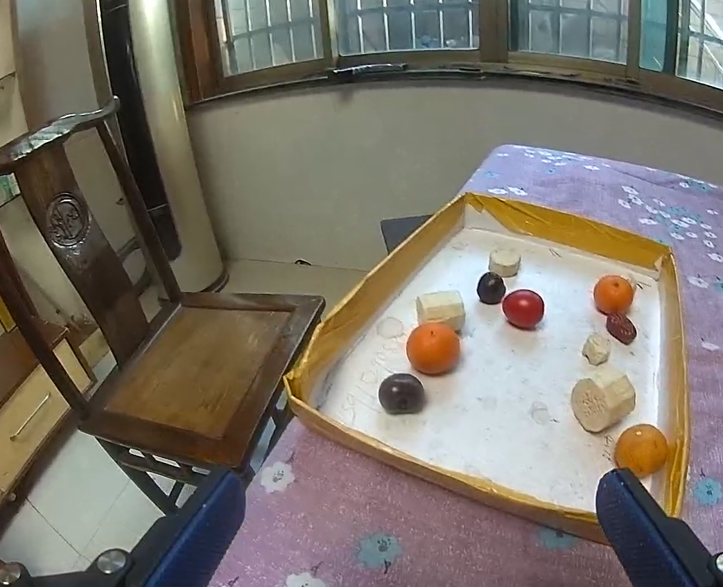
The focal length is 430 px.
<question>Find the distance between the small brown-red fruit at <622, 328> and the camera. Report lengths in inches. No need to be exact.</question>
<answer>About 11 inches</answer>
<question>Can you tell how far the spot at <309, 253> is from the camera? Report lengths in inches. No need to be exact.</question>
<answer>About 78 inches</answer>
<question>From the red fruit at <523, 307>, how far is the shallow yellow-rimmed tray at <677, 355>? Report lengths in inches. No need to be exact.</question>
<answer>About 5 inches</answer>
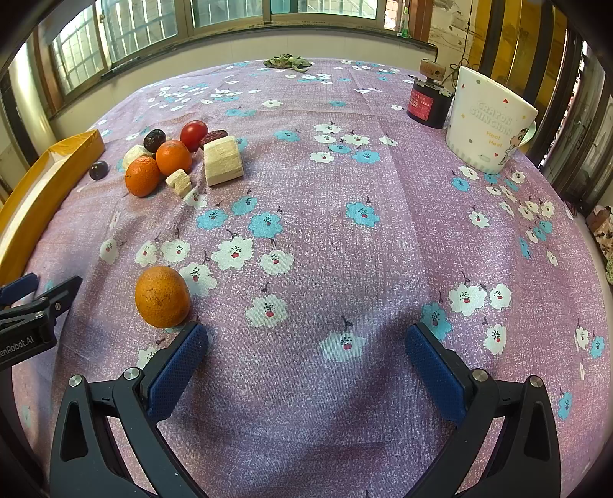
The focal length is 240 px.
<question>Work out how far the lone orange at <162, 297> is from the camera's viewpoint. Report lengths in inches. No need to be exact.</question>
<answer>About 4 inches</answer>
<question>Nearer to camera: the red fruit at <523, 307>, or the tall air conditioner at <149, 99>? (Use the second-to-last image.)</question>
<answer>The red fruit</answer>
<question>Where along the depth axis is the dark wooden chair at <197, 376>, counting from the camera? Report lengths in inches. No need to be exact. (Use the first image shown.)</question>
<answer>About 29 inches</answer>
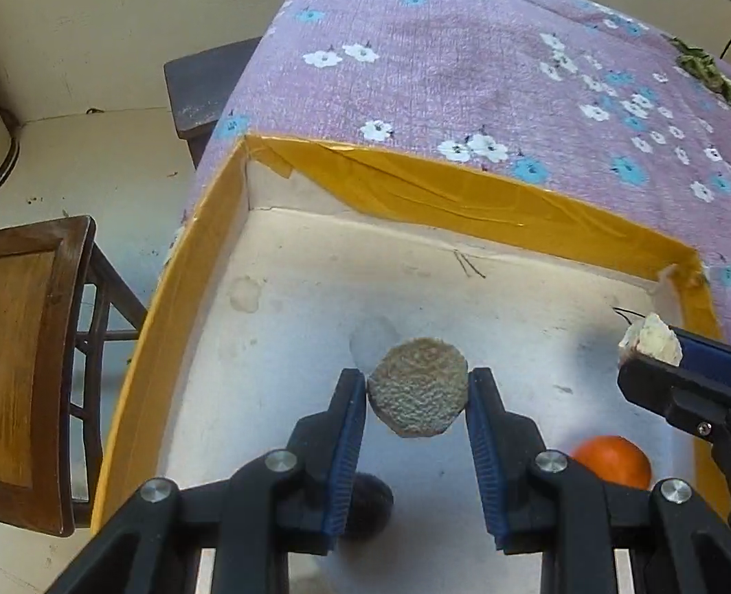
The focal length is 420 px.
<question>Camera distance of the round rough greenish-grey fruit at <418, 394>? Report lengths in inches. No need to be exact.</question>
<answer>About 4 inches</answer>
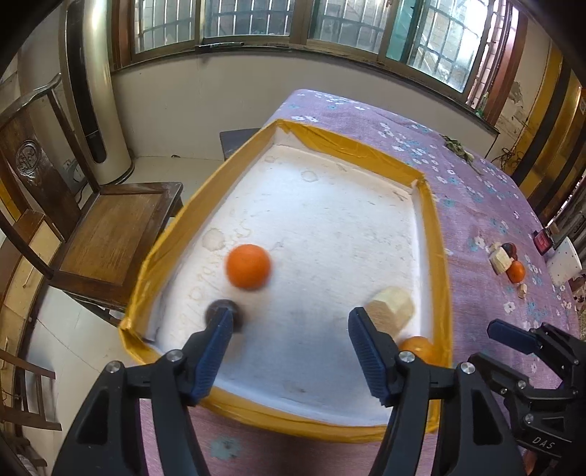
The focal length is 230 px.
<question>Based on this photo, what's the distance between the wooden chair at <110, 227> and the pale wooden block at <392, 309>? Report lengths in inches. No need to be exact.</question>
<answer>About 29 inches</answer>
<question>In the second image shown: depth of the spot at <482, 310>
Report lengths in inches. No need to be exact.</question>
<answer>About 4 inches</answer>
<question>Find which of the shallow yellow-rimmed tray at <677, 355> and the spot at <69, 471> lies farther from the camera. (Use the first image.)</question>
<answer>The spot at <69, 471></answer>
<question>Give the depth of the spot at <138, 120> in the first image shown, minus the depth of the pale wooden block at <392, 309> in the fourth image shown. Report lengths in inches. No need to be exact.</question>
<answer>50 inches</answer>
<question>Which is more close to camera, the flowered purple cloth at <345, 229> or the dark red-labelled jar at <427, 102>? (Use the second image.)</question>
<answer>The flowered purple cloth</answer>
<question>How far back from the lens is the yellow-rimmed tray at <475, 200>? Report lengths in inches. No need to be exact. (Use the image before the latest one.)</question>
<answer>About 7 inches</answer>
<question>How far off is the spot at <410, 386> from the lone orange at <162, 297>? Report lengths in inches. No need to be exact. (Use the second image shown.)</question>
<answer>About 5 inches</answer>
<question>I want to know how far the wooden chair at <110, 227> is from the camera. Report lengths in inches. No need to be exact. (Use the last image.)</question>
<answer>About 21 inches</answer>
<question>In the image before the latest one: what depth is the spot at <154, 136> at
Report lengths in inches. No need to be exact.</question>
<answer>About 49 inches</answer>
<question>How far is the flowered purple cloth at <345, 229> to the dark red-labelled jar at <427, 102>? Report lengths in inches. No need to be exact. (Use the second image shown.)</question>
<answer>About 9 inches</answer>
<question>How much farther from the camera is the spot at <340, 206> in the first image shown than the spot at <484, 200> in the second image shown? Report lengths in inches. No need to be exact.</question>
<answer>62 inches</answer>
